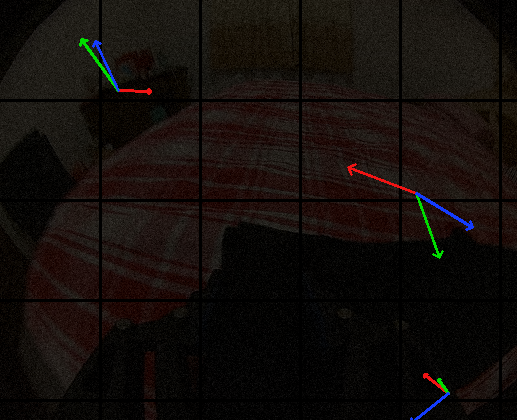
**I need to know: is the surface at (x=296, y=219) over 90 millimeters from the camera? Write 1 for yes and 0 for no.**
1

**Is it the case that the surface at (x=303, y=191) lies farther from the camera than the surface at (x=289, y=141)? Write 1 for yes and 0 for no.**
0

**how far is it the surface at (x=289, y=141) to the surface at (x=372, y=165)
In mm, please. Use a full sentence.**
The straight-line distance between the surface at (x=289, y=141) and the surface at (x=372, y=165) is 138 millimeters.

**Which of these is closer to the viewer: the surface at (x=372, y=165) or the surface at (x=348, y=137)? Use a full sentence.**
Of the two, the surface at (x=372, y=165) and the surface at (x=348, y=137), the one nearest the camera is the surface at (x=372, y=165).

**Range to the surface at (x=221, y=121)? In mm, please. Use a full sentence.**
From the viewpoint of this photo, the surface at (x=221, y=121) is 360 millimeters away.

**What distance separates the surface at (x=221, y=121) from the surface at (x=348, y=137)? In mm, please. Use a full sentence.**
As the crow flies, the surface at (x=221, y=121) to the surface at (x=348, y=137) is 252 millimeters.

